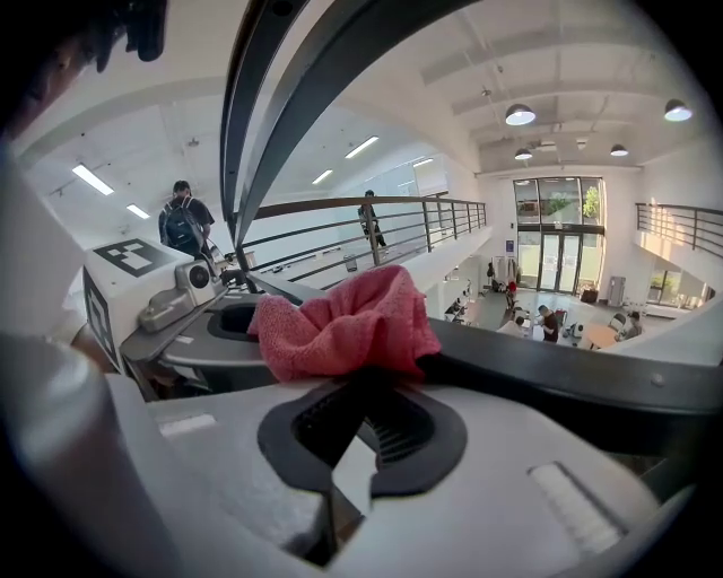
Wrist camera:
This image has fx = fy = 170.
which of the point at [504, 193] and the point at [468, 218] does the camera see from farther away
The point at [504, 193]
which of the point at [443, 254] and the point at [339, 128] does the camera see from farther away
The point at [339, 128]
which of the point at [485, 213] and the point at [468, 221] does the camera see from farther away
The point at [485, 213]
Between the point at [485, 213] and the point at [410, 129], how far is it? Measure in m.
Approx. 5.1 m
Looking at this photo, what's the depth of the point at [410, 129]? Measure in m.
Approx. 2.0 m
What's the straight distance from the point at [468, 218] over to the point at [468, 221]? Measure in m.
Approx. 0.1 m
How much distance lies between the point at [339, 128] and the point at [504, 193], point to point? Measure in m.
Approx. 5.8 m
